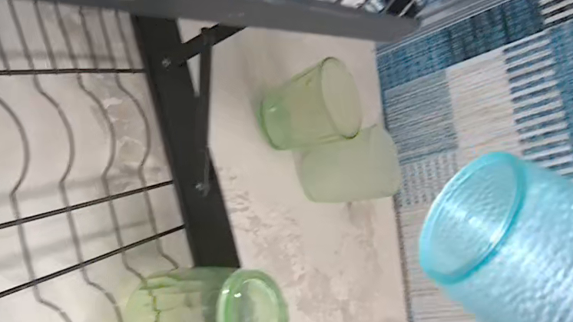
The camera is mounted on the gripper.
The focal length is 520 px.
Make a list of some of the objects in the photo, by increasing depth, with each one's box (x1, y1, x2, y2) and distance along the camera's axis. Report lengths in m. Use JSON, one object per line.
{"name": "green transparent cup", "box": [258, 58, 362, 150], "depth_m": 0.516}
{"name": "green transparent cup", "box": [297, 125, 402, 203], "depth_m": 0.556}

